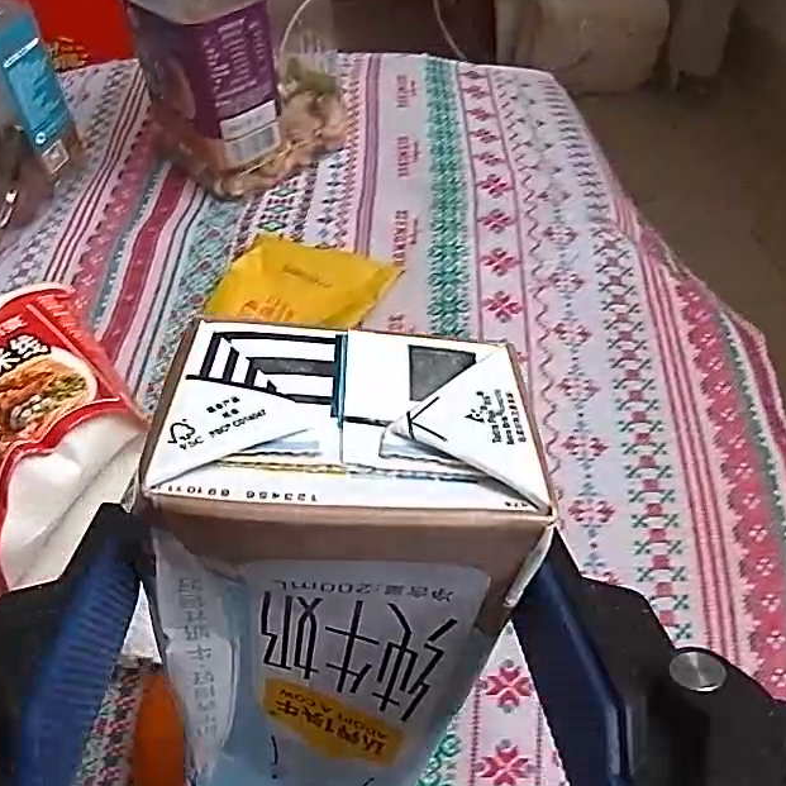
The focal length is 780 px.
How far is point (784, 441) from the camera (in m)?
0.291
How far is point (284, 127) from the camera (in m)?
0.424
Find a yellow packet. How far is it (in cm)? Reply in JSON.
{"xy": [279, 281], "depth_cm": 36.9}
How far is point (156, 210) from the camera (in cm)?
44.4
